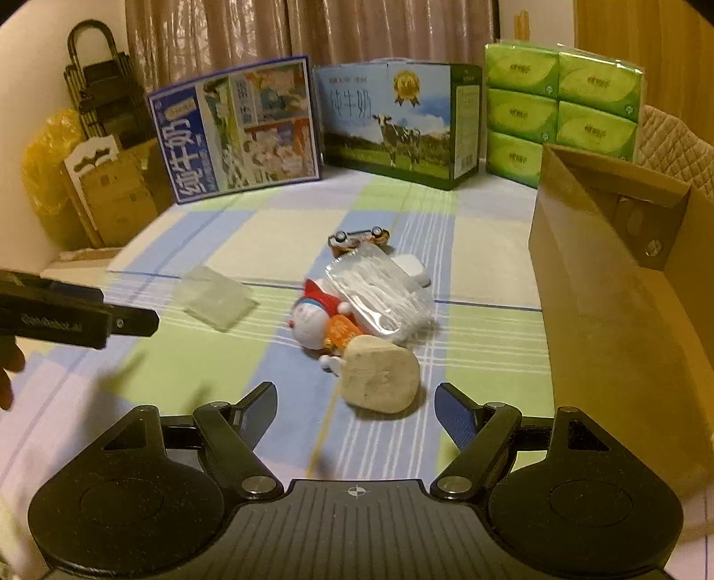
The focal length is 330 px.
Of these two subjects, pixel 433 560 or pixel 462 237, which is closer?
pixel 433 560

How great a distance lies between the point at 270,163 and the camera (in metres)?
0.514

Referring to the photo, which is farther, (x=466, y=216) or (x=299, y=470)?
(x=466, y=216)

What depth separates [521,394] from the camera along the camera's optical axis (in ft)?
0.708

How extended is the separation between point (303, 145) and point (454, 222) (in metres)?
0.282

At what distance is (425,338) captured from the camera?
0.875 feet

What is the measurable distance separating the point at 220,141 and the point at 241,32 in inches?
47.43

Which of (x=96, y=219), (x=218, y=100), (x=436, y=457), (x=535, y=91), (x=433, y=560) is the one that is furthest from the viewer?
(x=96, y=219)

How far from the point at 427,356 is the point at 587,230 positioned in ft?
0.491

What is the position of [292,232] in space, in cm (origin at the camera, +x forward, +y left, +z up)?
(41.8, 8.1, 9.9)

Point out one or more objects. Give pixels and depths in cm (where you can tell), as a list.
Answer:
- beige block (379, 377): 20.3 cm
- toy car (359, 236)
- clear cotton-swab box (379, 290)
- white case (412, 267)
- open cardboard box (615, 267): 12.7 cm
- clear plastic cup (216, 301)

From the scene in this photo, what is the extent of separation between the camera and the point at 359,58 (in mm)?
1157

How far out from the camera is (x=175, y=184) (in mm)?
512

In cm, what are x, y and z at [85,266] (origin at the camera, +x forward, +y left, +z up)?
(100.6, 108.7, 17.0)

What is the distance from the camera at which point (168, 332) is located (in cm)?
29.7

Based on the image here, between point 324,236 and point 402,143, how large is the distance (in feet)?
0.714

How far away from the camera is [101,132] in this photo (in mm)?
1139

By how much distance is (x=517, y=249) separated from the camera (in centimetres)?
35.1
